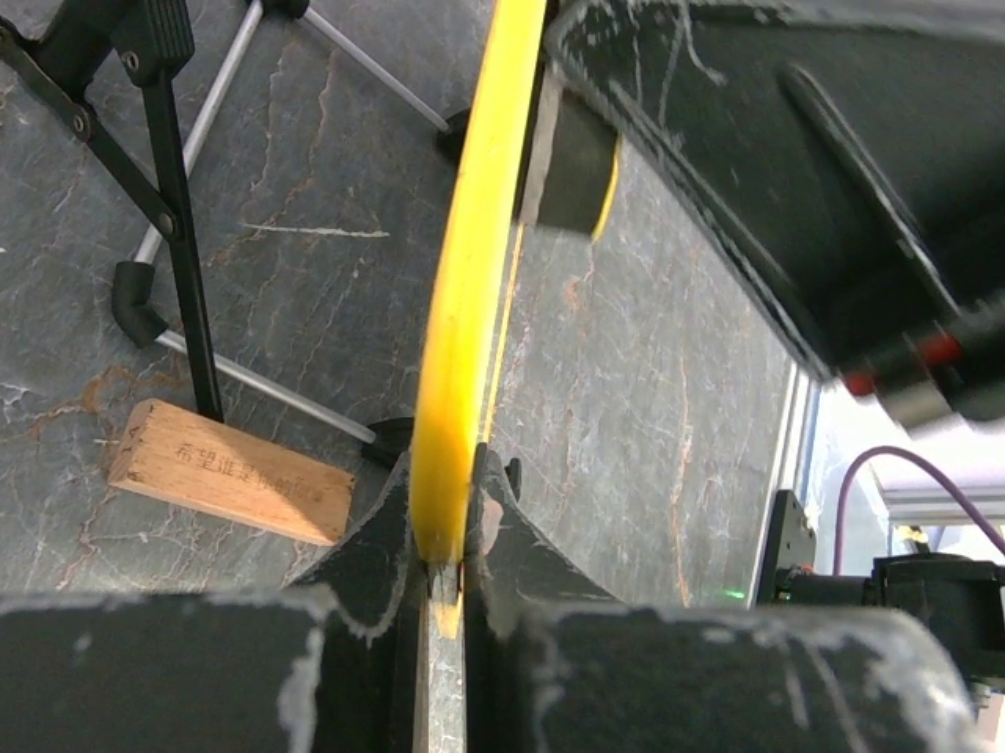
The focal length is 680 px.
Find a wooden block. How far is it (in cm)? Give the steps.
Location: (195, 463)
Edge pixels: (122, 439), (349, 504)
Size in the image = √((349 − 122)² + (504 − 439)²) = 236 px
True size ≈ 7.5 cm
Distance = focal length × true size / size in the image = 680 × 7.5 / 236 = 21.6 cm
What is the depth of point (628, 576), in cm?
37.8
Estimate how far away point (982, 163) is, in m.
0.10
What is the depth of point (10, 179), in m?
0.19
